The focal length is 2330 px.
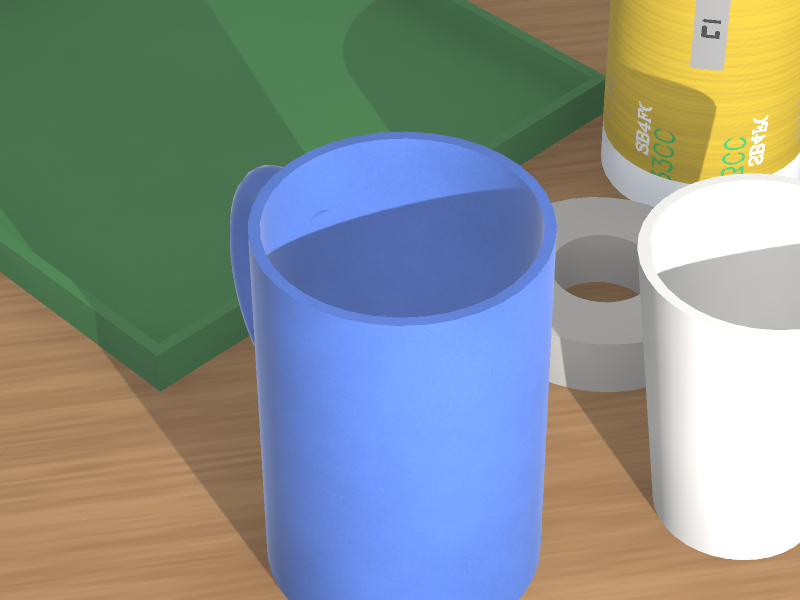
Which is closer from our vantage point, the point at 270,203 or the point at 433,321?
the point at 433,321

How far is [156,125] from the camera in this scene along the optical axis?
0.792 metres

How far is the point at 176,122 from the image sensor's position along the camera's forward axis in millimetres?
794

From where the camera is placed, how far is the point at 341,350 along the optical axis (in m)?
0.555

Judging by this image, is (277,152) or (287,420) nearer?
(287,420)

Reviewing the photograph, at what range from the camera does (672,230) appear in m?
0.622

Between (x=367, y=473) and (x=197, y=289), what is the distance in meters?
0.164

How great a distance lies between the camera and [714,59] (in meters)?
0.715

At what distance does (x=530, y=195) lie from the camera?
586mm

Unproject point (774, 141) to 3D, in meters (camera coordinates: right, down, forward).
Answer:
(0.119, -0.051, 0.742)

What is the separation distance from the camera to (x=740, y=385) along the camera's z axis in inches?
23.27

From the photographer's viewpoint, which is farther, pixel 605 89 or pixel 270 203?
pixel 605 89

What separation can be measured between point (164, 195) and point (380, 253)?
0.156 metres

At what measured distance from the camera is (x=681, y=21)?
709 millimetres

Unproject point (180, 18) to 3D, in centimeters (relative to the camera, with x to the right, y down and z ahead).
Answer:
(-7.9, -10.2, 84.2)

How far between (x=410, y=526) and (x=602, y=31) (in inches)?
11.87

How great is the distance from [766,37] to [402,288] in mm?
156
